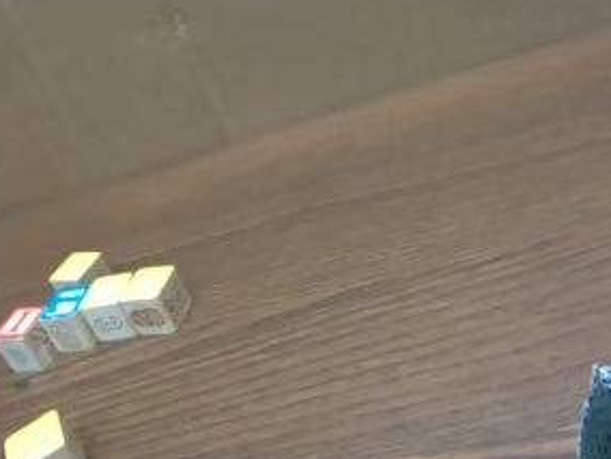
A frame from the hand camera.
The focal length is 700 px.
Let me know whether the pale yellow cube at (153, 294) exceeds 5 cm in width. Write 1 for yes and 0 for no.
0
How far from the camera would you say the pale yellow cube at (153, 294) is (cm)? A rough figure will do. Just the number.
43
